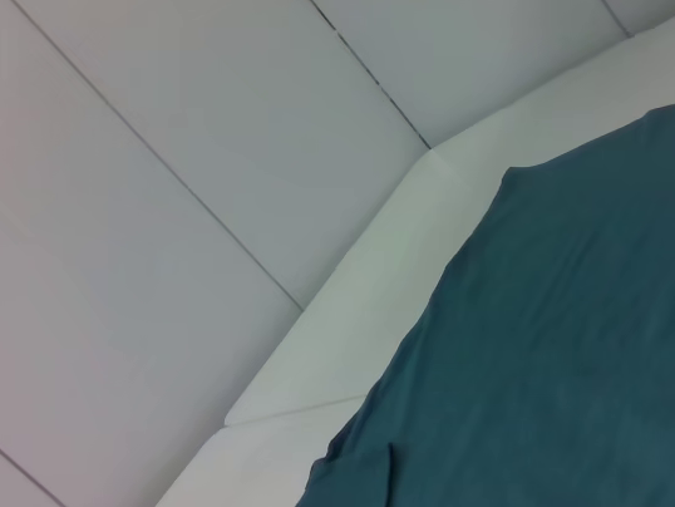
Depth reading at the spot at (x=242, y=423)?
It's about 928 millimetres away.
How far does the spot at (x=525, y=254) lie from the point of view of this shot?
That's 686 millimetres.
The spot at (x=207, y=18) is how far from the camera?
That's 1106 millimetres.
